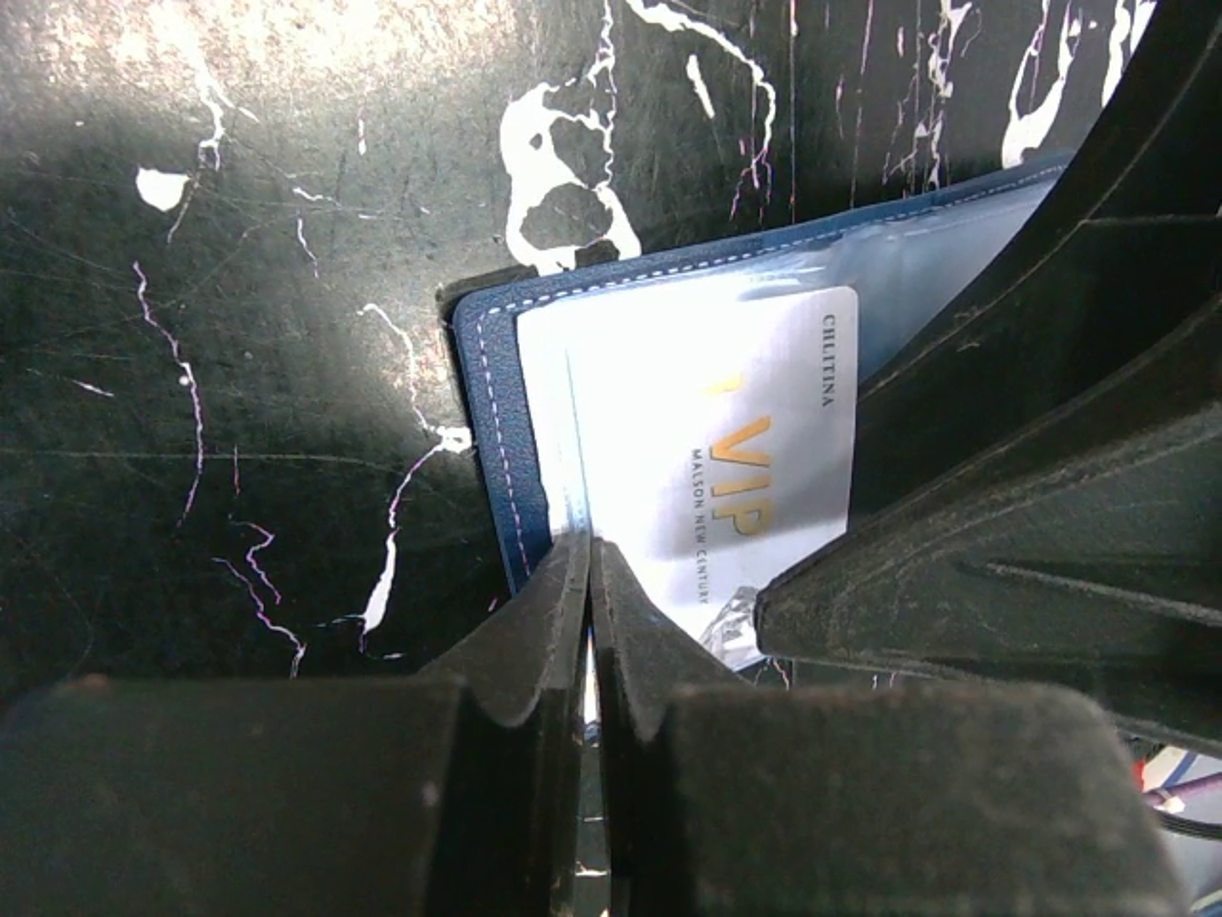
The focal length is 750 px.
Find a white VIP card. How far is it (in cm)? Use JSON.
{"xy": [694, 419], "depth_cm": 14.4}
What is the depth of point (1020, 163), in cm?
18.4
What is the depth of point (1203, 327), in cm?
9.6
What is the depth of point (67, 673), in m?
0.11
